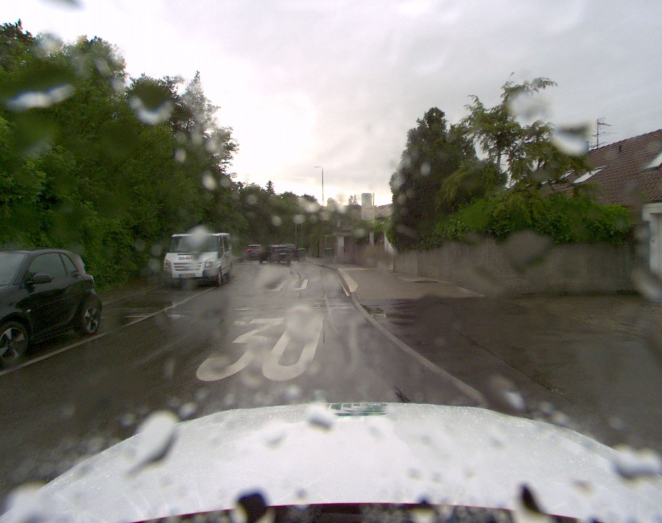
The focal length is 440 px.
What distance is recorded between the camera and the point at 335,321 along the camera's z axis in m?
8.32

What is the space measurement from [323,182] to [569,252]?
28.1m

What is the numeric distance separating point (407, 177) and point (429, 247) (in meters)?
2.53

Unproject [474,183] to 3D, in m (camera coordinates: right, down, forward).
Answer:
(4.32, -2.29, 12.82)

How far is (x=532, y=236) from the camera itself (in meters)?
10.9

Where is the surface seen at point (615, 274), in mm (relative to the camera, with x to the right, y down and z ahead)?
(7523, 325, 11270)

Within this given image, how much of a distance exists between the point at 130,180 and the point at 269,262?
51.5 feet

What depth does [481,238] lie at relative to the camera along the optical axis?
11318 millimetres

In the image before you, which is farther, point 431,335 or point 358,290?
point 431,335

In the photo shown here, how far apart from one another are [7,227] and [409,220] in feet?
37.2

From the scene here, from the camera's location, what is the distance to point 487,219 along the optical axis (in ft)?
35.3

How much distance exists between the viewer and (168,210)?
21.2 metres

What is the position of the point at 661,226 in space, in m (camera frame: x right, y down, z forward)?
(8.75, -0.92, 11.20)

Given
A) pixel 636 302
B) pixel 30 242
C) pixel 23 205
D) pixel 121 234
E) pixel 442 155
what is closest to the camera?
pixel 636 302

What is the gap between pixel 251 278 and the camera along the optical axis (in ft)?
61.7

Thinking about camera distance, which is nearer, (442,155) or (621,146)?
(442,155)

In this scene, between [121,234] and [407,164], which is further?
[121,234]

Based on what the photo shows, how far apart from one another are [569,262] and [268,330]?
818 cm

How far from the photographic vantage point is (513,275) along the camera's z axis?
11.2m

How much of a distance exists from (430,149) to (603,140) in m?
16.8

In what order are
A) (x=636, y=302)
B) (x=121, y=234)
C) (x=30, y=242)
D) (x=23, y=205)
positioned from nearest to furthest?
1. (x=636, y=302)
2. (x=23, y=205)
3. (x=30, y=242)
4. (x=121, y=234)

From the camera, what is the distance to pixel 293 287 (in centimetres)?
1463

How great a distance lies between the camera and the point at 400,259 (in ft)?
58.9
